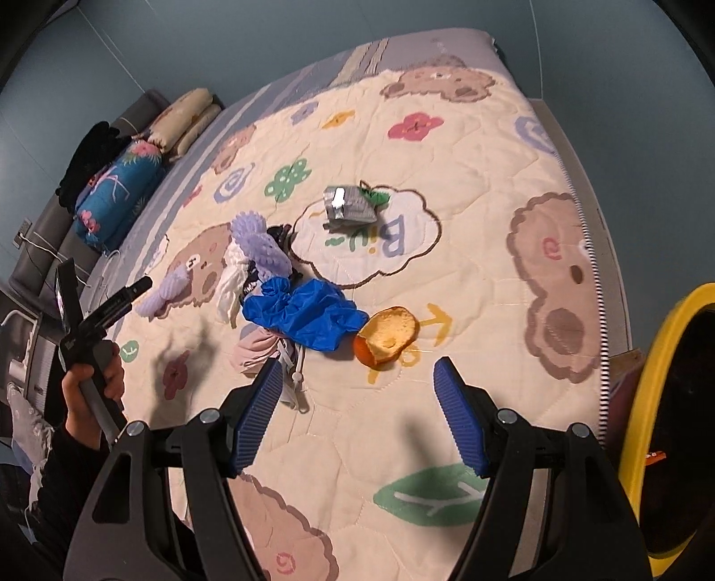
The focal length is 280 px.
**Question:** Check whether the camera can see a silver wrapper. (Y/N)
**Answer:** Y

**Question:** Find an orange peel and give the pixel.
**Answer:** (387, 335)

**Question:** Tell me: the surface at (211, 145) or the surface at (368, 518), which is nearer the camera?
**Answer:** surface at (368, 518)

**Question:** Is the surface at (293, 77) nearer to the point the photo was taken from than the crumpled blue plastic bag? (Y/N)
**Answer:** N

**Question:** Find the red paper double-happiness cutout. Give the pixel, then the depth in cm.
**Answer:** not in frame

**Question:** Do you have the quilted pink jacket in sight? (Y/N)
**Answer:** N

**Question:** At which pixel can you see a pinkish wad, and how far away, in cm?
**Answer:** (257, 352), 28.2 cm

